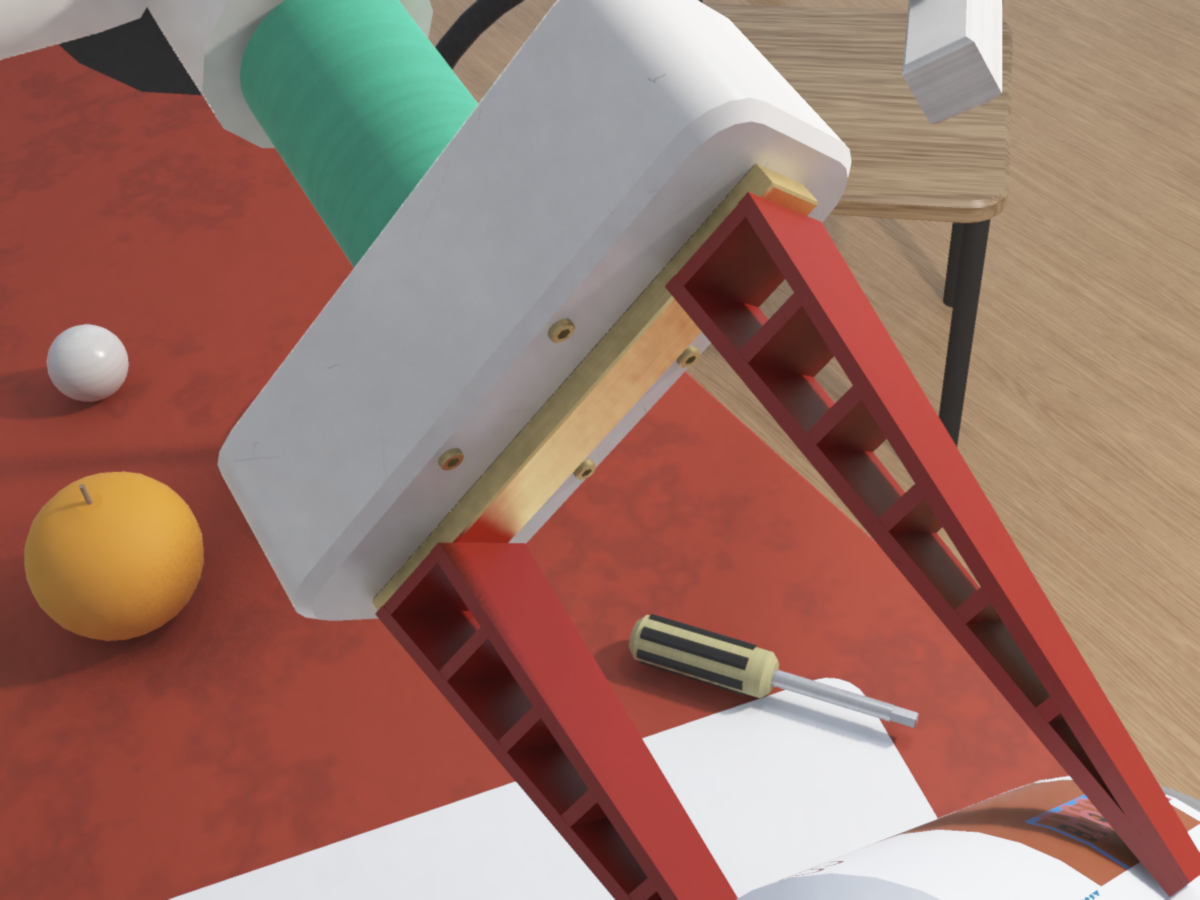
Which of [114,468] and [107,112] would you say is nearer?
[114,468]

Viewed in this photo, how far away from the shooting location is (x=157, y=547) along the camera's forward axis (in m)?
0.59

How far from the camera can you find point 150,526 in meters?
0.59

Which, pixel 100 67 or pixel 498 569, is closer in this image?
pixel 498 569

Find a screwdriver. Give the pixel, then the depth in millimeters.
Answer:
[739, 666], 568 millimeters

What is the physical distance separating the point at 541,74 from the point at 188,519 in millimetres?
412

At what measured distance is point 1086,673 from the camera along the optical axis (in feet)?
0.72

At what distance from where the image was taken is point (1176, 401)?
1.93 m

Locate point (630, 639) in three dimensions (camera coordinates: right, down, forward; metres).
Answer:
(0.013, 0.079, 0.587)

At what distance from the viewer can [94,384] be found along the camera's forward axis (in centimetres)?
71.9

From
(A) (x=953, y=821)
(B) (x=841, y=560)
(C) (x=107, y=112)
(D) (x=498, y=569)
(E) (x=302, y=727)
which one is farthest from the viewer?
(C) (x=107, y=112)

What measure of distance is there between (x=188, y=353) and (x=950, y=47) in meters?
0.46

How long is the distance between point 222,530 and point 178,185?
0.30 m

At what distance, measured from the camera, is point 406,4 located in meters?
0.33

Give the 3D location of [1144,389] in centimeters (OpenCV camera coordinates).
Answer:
(75.1, -8.3, 194.7)

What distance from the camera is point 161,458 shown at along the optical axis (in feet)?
2.32

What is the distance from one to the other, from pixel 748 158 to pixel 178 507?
429mm

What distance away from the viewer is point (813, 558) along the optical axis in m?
0.63
